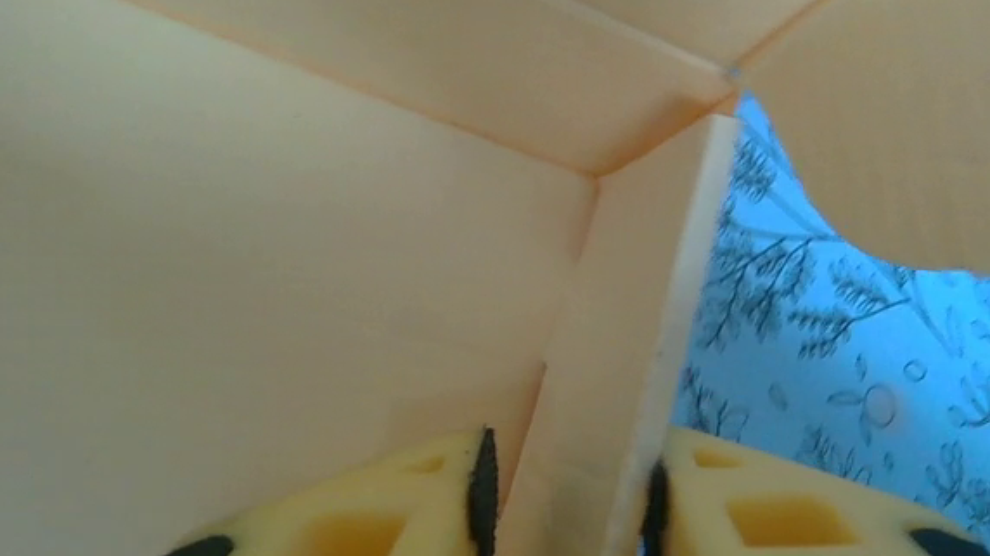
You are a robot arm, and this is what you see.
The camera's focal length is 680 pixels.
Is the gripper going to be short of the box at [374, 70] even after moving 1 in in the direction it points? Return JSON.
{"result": true}

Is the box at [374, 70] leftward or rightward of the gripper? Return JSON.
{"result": "left"}

